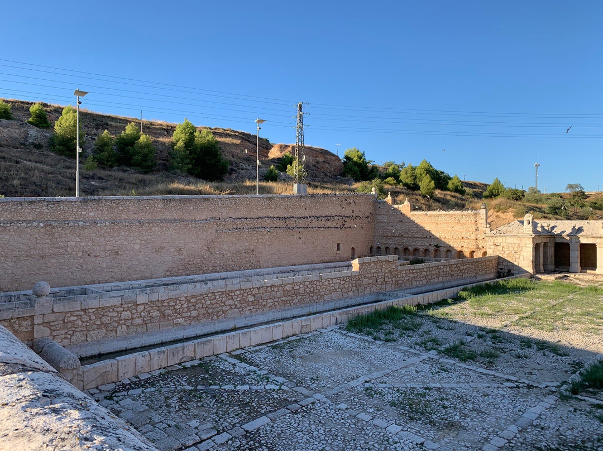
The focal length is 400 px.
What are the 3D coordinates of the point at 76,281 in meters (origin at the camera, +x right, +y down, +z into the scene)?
(-8.26, 2.04, 14.52)

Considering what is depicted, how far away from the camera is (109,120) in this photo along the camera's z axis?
4506 cm

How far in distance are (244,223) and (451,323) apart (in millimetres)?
11274

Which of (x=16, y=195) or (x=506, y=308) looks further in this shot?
(x=16, y=195)

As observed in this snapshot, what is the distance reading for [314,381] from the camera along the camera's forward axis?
7004 millimetres

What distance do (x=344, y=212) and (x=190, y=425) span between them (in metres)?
19.3

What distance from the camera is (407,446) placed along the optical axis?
16.2ft

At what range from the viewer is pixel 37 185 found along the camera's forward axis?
20250mm

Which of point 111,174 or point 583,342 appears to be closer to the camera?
point 583,342

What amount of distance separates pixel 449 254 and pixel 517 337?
13.3m

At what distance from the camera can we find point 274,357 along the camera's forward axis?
8.20 metres

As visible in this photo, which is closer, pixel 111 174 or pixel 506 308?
pixel 506 308

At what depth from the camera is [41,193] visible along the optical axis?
19500 mm

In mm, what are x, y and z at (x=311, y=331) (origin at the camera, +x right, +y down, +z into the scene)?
(264, 2715, 10109)

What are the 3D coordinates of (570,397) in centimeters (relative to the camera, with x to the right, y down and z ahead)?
(430, 275, 633)

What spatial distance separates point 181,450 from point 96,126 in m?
43.3

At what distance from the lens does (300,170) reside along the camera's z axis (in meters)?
27.0

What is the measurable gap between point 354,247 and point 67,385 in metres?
21.7

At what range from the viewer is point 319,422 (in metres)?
5.54

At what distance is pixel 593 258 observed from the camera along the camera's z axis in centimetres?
2031

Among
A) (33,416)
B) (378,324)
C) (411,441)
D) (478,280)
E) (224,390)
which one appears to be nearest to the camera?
(33,416)

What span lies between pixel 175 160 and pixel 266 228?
15119 mm

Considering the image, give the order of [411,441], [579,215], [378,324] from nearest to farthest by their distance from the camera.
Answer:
[411,441]
[378,324]
[579,215]
